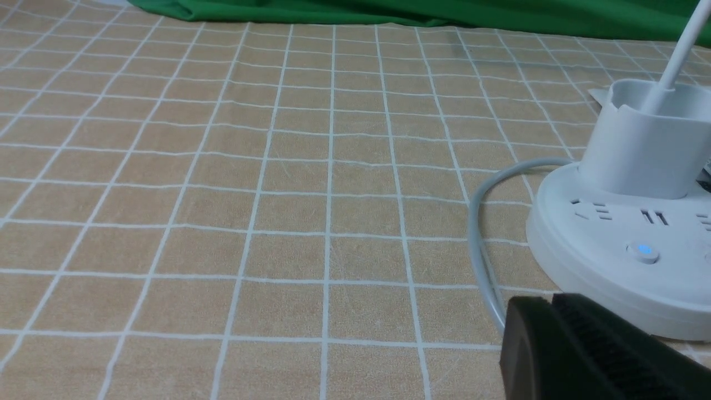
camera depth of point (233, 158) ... 38.9 centimetres
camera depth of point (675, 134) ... 29.4 centimetres
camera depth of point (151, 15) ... 61.9 centimetres
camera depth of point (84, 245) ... 31.0 centimetres
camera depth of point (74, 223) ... 32.5 centimetres
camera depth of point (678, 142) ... 29.7 centimetres
